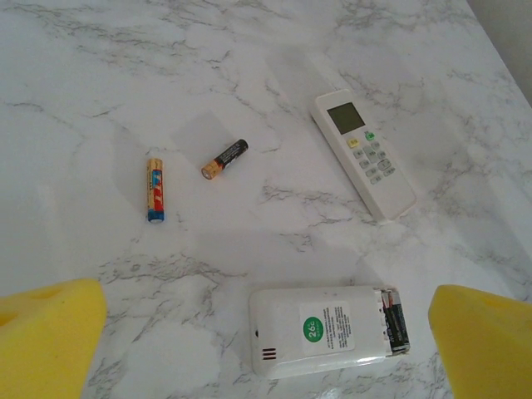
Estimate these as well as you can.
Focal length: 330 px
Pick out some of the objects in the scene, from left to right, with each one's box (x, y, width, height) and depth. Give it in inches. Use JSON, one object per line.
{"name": "battery", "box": [147, 158, 18, 65], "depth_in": 8.0}
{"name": "battery", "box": [201, 139, 48, 41], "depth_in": 9.2}
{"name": "white remote control", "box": [311, 90, 105, 133], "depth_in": 11.6}
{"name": "battery", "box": [382, 289, 28, 64], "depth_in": 9.5}

